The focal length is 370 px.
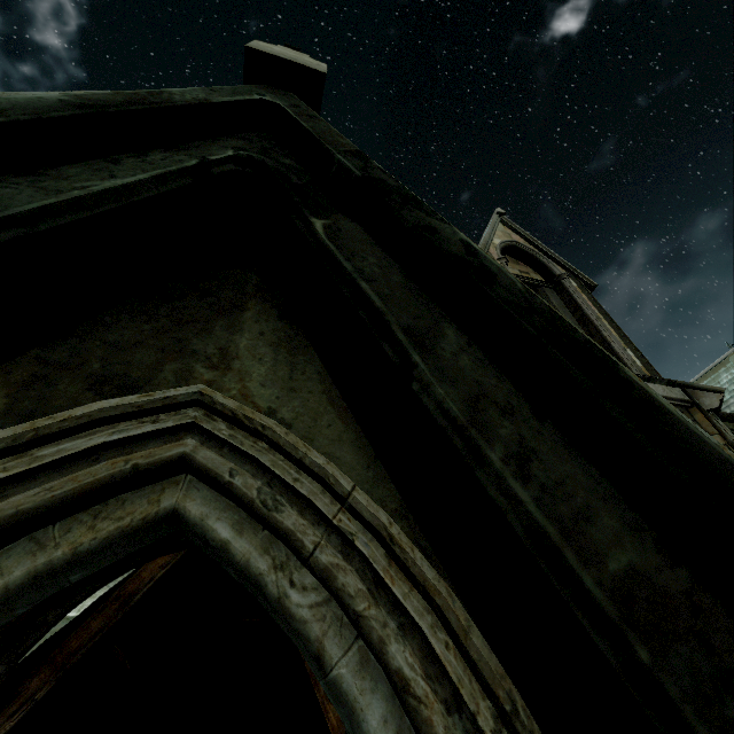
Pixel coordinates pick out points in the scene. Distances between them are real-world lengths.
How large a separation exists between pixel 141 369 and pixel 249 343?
35 centimetres

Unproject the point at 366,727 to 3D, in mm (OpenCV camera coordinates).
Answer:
(-1, 830, 844)

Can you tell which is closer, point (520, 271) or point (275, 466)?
point (275, 466)

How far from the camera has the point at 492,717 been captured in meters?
0.80

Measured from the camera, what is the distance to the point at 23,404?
3.14 feet

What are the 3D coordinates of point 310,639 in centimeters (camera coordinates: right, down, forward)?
(-14, 69, 93)

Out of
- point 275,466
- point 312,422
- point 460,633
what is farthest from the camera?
point 312,422

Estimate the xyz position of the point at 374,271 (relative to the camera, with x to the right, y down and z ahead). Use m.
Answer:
(0.02, -0.31, 1.19)

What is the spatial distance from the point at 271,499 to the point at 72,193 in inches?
39.9

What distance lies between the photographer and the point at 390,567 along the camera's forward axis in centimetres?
96

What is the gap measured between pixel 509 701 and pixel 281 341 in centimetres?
119

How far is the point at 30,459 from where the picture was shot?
0.90m

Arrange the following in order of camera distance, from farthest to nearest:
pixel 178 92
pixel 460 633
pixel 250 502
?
pixel 178 92, pixel 250 502, pixel 460 633

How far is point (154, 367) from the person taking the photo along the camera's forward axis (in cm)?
115

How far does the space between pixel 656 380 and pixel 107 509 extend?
10.7 m

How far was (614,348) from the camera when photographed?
32.7ft

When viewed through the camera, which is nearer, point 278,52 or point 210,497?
point 210,497

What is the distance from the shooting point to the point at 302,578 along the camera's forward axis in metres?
1.02

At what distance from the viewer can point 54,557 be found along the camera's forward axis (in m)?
0.90

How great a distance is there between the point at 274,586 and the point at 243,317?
924 millimetres

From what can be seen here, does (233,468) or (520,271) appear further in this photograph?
(520,271)

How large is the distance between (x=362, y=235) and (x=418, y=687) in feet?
4.41

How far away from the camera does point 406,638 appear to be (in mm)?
893
